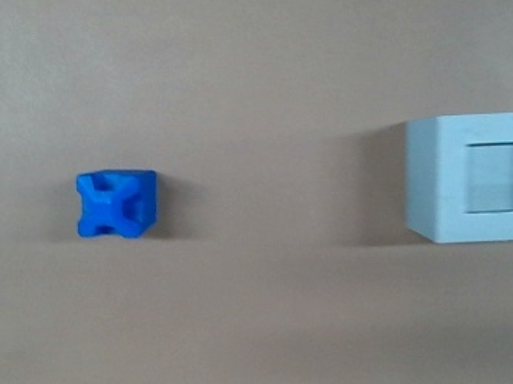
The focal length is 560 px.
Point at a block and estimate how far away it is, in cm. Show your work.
Pixel: (484, 173)
Endpoints: (486, 114), (490, 239)
Apparent size = √((490 − 486)² + (239 − 114)²) = 125 px
Real size ≈ 8.9 cm
Distance = focal length × real size / apparent size = 560 × 8.9 / 125 = 39.9 cm
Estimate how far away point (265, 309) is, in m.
0.493
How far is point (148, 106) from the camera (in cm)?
46.2
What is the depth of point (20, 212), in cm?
48.0
